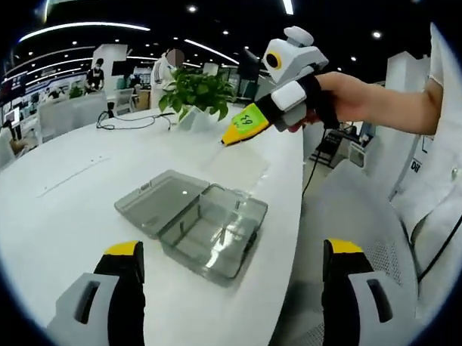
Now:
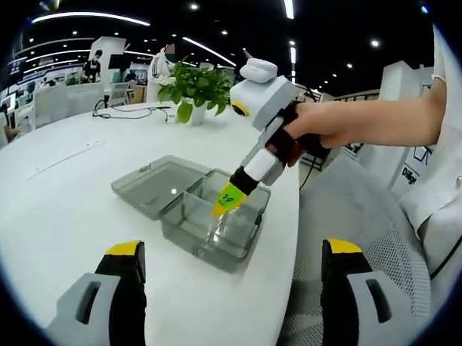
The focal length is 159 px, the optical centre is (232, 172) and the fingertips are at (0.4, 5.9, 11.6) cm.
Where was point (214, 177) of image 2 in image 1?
[212, 192]
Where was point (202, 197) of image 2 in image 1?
[200, 214]
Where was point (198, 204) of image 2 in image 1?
[196, 221]
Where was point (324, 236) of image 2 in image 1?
[326, 237]
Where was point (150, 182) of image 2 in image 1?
[151, 200]
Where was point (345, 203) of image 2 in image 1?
[347, 209]
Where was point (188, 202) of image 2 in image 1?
[187, 220]
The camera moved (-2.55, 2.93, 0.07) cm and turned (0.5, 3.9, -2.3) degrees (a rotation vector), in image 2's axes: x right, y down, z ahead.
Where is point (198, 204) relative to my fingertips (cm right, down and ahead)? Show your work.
In image 1: (196, 221)
Lens distortion: too large to triangulate
Depth by eye ≈ 21.1 cm
Right of the camera = (x − centre x) × depth ÷ focal length = (198 − 232) × 21.1 ÷ 159 = -4.5 cm
Down from the camera = (y − centre y) × depth ÷ focal length = (204 − 172) × 21.1 ÷ 159 = 4.2 cm
Offset = (right, down, depth) − fingertips = (-4.5, 4.2, 21.1) − (0.4, 5.9, 11.6) = (-4.9, -1.7, 9.5) cm
Is that point where the fingertips would close? no
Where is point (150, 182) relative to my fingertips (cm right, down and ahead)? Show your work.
In image 1: (151, 200)
Lens distortion: too large to triangulate
Depth by eye ≈ 25.0 cm
Right of the camera ≈ -14.2 cm
Down from the camera ≈ 1.7 cm
Offset = (right, down, depth) − fingertips = (-14.2, 1.7, 25.0) − (0.4, 5.9, 11.6) = (-14.6, -4.2, 13.4) cm
Is that point where the fingertips would close? no
